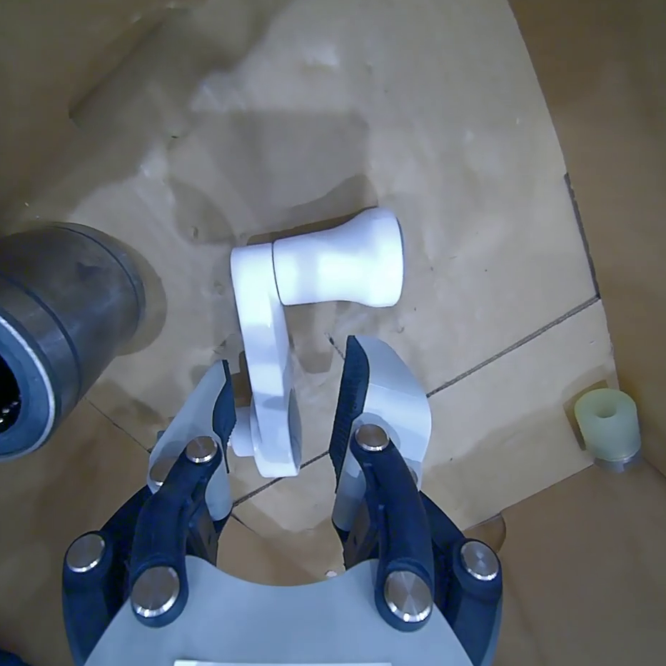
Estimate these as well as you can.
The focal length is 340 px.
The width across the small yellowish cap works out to 2.8 cm.
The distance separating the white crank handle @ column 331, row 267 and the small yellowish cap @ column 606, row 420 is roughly 16.7 cm.
